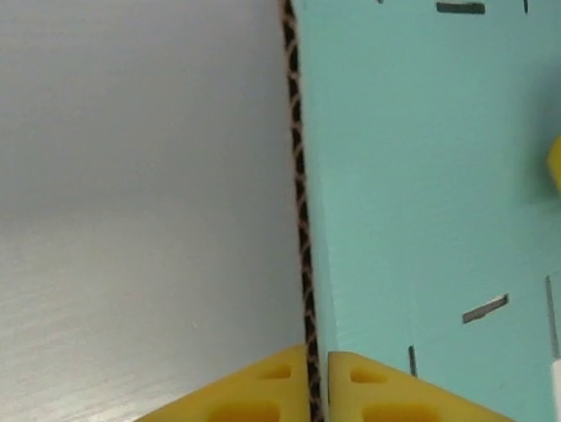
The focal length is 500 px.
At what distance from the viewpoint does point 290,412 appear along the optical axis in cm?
7.0

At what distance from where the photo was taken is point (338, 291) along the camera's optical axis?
190 mm

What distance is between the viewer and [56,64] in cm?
16.2

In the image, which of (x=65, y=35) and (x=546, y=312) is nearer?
(x=65, y=35)

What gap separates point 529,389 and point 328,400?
22.9 centimetres

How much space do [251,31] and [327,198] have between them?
0.07 metres

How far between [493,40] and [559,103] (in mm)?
59

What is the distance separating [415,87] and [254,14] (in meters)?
0.07

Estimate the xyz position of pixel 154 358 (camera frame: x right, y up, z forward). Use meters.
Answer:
(-0.043, -0.051, 0.181)

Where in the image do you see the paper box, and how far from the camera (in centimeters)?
[430, 176], 21.1 centimeters

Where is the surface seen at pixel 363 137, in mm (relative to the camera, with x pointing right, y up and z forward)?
(32, 28, 193)

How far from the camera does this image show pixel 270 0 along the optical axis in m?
0.19

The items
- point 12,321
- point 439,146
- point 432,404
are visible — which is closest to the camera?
point 432,404

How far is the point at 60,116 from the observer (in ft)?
0.54

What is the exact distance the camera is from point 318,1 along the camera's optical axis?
18.0 cm

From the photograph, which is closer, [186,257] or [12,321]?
[12,321]

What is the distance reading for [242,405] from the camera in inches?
2.86

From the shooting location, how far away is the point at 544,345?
0.843 feet
